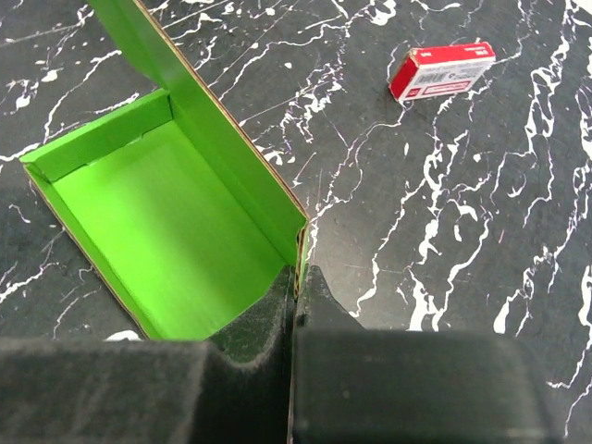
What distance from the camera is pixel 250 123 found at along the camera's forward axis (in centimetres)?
26.2

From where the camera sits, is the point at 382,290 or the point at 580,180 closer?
the point at 382,290

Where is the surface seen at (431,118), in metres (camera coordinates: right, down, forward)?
(0.103, -0.078, 0.298)

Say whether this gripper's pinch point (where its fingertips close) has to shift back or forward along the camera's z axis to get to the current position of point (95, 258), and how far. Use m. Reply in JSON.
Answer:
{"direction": "forward", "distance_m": 0.056}

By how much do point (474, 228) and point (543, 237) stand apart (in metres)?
0.059

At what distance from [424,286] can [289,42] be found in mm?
196

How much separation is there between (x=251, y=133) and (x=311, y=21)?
0.370 ft

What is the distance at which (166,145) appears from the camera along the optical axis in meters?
0.239

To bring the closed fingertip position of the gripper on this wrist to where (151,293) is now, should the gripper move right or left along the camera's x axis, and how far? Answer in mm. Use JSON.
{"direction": "left", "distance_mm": 76}

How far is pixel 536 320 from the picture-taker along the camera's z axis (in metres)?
0.258

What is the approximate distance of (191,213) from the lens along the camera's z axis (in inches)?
9.04

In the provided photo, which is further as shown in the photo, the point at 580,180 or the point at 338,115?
the point at 580,180

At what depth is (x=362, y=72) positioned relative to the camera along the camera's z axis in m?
0.298

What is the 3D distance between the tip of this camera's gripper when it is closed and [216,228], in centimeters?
9.4

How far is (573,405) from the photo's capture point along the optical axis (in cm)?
24.3

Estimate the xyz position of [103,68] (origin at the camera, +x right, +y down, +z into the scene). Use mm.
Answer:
(-117, -93, 252)

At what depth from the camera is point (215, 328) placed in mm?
213

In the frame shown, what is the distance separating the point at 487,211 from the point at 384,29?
167 millimetres

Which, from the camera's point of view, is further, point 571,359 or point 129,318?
point 571,359

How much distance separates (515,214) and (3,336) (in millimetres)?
318

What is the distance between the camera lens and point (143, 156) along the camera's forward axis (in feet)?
0.769

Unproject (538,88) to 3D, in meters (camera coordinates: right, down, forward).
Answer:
(0.214, -0.118, 0.339)

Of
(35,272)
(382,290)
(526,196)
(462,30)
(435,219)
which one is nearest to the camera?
(35,272)

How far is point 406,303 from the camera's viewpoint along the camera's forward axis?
242 mm

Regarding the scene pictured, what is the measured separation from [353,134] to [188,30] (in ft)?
0.434

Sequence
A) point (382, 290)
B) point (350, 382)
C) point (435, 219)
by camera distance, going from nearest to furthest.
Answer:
point (350, 382), point (382, 290), point (435, 219)

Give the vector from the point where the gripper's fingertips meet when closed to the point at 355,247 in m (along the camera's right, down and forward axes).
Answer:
(0.036, -0.003, 0.098)
